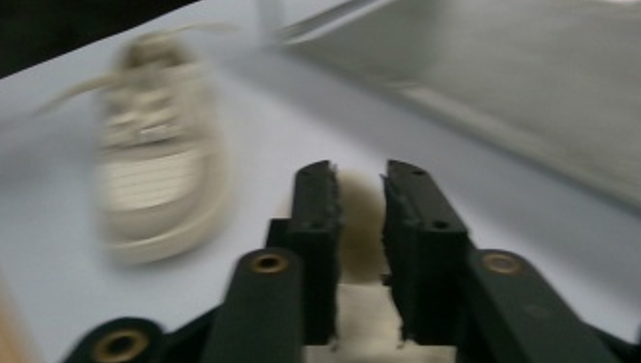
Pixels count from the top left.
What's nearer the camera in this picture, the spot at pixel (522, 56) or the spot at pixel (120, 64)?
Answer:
Looks like the spot at pixel (120, 64).
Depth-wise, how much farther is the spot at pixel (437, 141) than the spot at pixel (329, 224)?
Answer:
Just about 211 millimeters.
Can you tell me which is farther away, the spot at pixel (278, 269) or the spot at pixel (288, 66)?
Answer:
It would be the spot at pixel (288, 66).
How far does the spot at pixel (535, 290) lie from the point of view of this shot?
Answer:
I'd say 63 millimeters.
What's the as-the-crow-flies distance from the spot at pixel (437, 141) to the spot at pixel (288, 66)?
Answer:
About 161 millimeters.
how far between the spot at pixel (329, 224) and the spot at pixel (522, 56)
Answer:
It's about 340 millimeters.
